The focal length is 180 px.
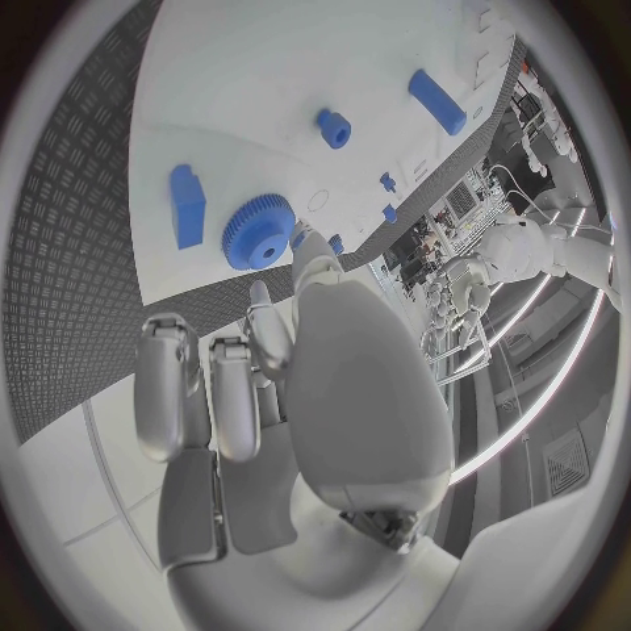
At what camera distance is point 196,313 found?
167 millimetres

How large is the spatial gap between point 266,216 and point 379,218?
272mm

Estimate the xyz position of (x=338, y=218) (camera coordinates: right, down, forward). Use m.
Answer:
(0.038, -0.099, 0.211)

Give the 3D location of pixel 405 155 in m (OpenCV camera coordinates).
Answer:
(0.116, -0.154, 0.160)

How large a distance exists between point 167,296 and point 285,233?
10.1 cm

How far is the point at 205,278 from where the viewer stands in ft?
0.43

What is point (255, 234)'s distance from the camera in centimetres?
11.2

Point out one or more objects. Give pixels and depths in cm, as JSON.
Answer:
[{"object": "gear", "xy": [258, 230], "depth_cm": 11.2}]

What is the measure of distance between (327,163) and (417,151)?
0.487ft

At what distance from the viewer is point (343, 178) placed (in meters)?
0.14

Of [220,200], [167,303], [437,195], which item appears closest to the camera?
[220,200]

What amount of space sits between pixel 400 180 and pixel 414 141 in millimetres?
66

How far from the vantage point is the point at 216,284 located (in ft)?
0.51

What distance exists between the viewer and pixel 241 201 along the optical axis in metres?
0.10

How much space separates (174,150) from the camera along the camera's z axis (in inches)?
1.81

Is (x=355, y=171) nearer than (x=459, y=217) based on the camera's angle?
Yes

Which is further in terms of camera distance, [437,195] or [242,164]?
[437,195]

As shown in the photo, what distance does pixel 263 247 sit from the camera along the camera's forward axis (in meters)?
0.12
